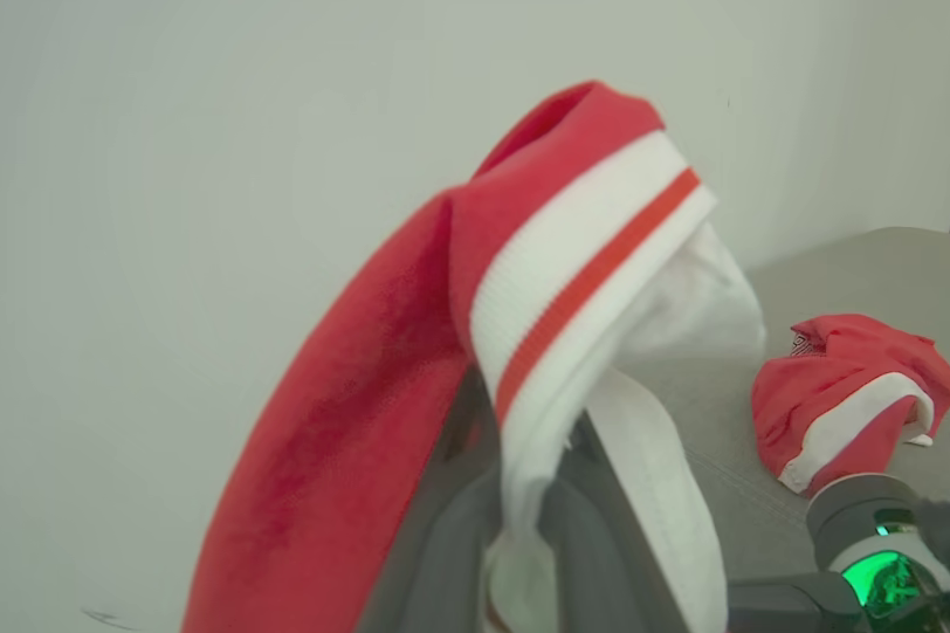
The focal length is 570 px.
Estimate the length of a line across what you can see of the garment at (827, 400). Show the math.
True span ≈ 17.4 cm
Endpoints: (755, 425), (947, 361)
Span in the image = √((947 - 755)² + (425 - 361)²) = 202 px
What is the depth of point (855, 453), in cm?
40.6
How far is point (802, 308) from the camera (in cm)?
74.6
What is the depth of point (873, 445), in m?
0.400
